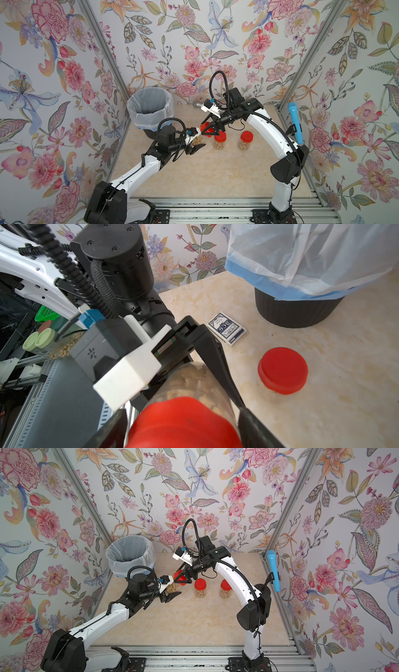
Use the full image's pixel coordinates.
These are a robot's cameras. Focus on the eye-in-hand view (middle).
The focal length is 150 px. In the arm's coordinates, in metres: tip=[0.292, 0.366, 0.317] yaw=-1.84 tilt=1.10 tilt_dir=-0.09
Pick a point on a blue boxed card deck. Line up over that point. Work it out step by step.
Blue boxed card deck: pixel (227, 328)
Where the gripper would land: (182, 419)
Error right in the image ≈ 0.043 m
Error up in the image ≈ 0.262 m
Image right, in the arm's axes = (cos(yaw), sin(yaw)) = (cos(-1.84), sin(-1.84)) = (-0.266, -0.964)
Image up, in the arm's axes = (-sin(yaw), cos(yaw)) = (0.964, -0.266)
Move = error right · image right + error up · image up = 0.043 · (-0.266, -0.964) + 0.262 · (0.964, -0.266) = (0.241, -0.111) m
Goal = tip + move = (0.292, 0.366) + (0.241, -0.111) = (0.533, 0.255) m
Distance to move = √(0.241² + (-0.111)²) = 0.265 m
Lined up to begin with (within 0.02 m)? 0.265 ≥ 0.02, so no
